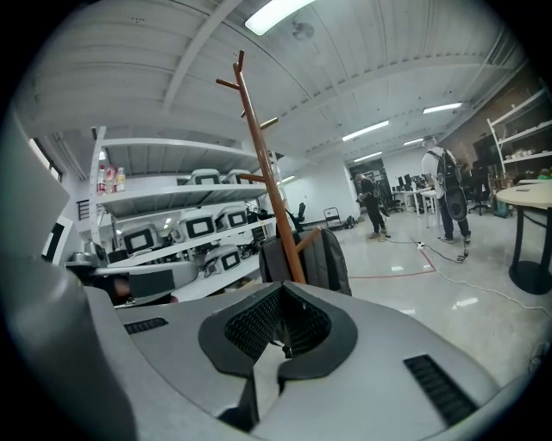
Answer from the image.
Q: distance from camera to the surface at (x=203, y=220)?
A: 1.00 metres
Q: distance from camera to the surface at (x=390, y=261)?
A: 1.47 metres
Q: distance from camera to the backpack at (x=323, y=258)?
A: 0.35 metres
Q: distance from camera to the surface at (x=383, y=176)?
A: 4.09 metres
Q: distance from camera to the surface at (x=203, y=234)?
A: 0.98 metres
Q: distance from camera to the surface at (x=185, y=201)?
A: 1.14 metres
